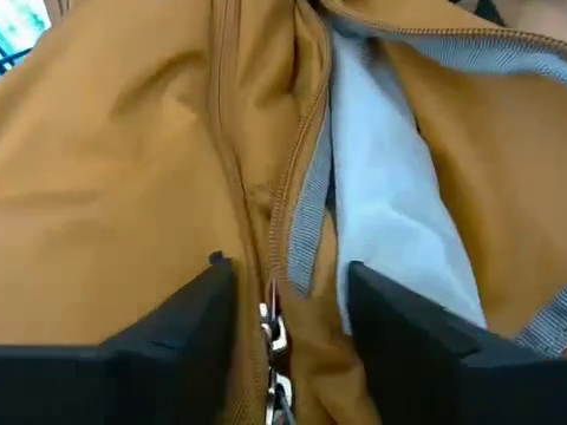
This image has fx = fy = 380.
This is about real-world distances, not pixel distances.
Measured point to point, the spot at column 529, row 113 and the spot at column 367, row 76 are 5.3cm apart.
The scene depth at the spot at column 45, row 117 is 15.0cm.
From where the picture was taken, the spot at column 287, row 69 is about 14.1cm away.
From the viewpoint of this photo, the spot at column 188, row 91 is 14.8cm away.
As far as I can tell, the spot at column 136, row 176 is 13.9cm from the camera.
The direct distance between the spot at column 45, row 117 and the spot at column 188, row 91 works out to 6.1cm.
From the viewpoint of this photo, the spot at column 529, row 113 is 12.9cm away.
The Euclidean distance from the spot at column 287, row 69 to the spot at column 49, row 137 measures 9.8cm.
